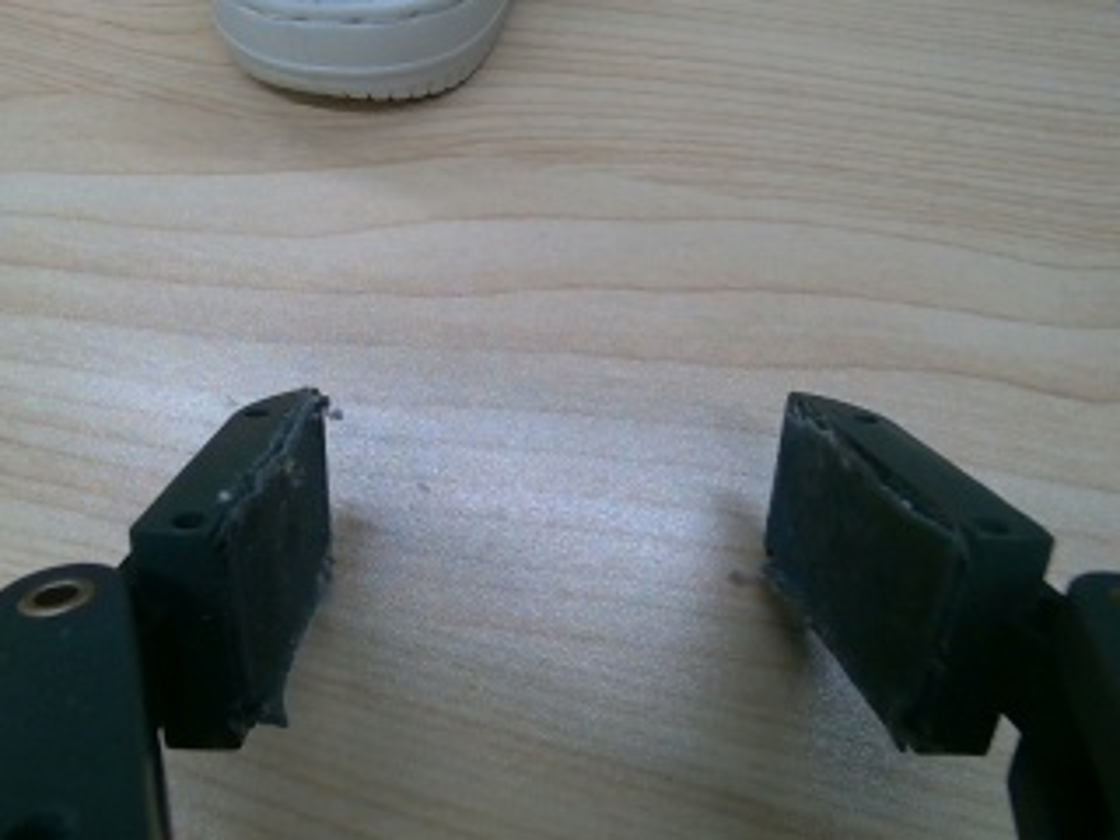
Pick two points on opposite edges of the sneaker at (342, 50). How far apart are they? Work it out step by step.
Physical size ≈ 4.9 cm
Opposite edges: (232, 50), (488, 50)
Size in pixels = 488 − 232 = 256 px
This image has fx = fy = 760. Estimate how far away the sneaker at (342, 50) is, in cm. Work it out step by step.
Distance = focal length × physical size / size in pixels = 760 × 4.9 / 256 = 14.5 cm
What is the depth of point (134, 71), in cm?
15.5
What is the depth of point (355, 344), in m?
0.123
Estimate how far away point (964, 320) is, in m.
0.127
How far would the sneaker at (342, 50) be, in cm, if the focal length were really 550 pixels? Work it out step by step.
Distance = focal length × physical size / size in pixels = 550 × 4.9 / 256 = 10.5 cm
